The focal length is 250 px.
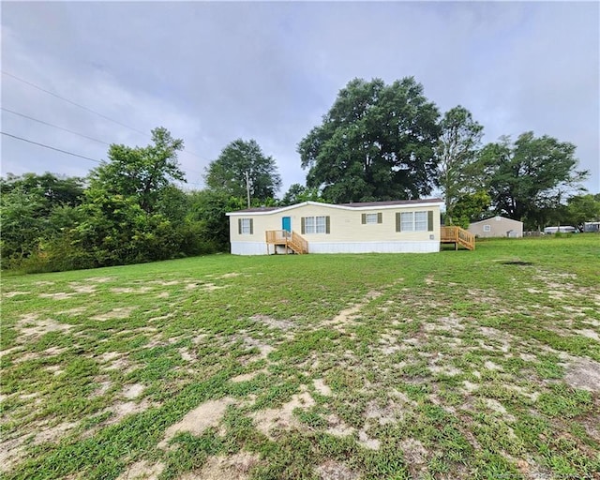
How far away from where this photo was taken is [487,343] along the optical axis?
9.57ft

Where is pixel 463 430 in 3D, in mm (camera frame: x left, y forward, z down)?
(-1095, 1674, 1277)

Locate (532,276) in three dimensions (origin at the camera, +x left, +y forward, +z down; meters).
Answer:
(-5.94, 6.38, 0.92)

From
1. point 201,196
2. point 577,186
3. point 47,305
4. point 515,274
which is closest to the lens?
point 47,305

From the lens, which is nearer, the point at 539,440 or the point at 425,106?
the point at 539,440

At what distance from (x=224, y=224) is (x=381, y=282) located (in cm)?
1552

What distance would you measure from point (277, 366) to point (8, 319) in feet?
16.2

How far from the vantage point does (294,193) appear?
88.7ft

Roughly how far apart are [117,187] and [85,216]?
242 centimetres

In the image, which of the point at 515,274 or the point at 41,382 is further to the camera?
the point at 515,274

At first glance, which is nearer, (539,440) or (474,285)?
(539,440)

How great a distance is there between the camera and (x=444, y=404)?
194 centimetres

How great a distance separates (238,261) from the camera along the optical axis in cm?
1230

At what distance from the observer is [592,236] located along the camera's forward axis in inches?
827

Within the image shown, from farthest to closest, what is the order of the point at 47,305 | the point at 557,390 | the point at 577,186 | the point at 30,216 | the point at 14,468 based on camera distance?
the point at 577,186, the point at 30,216, the point at 47,305, the point at 557,390, the point at 14,468

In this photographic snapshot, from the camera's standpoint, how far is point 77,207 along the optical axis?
14.3 metres

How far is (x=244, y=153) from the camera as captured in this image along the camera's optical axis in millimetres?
33969

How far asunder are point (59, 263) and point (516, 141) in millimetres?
41379

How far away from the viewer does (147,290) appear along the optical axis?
6113mm

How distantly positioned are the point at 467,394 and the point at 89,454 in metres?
2.73

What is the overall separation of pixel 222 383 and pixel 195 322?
175 centimetres

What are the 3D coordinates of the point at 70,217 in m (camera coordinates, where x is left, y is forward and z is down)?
(12.92, 14.09, -1.29)

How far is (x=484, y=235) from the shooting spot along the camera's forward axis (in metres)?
29.3
